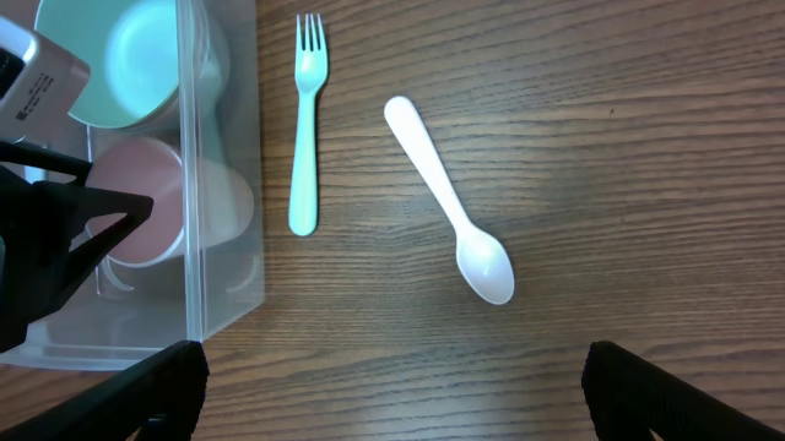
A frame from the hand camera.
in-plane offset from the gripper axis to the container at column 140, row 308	Left: 8.2 inches / down: 5.2 inches
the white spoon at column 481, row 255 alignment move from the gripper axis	Right: 2.4 inches / down: 2.5 inches
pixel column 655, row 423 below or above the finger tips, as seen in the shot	Below
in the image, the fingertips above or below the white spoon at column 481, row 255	Below
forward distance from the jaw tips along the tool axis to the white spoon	6.4 inches
